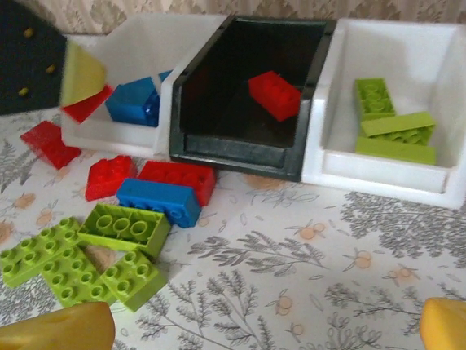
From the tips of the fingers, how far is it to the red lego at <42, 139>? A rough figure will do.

33 cm

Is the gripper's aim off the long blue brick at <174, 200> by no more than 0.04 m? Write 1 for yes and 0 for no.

0

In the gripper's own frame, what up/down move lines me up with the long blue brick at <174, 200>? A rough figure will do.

4 cm down

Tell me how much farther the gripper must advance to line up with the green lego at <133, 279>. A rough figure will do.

11 cm

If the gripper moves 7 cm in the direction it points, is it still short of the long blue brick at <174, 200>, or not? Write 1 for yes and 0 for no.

1

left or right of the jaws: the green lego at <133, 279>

left

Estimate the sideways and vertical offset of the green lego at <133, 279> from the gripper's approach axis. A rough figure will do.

9 cm left, 8 cm down

